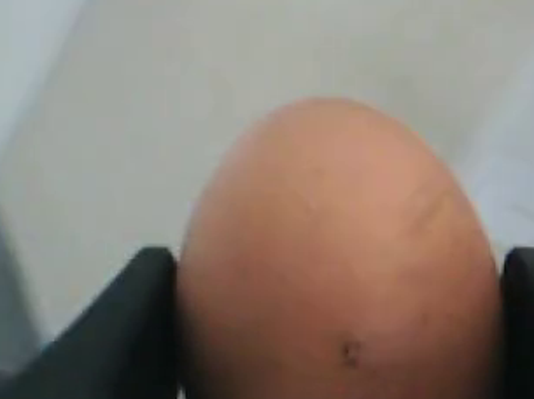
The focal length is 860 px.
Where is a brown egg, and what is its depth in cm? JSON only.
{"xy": [338, 287], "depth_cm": 9.4}
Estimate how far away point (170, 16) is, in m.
0.634
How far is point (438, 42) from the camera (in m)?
0.411
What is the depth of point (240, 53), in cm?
54.1
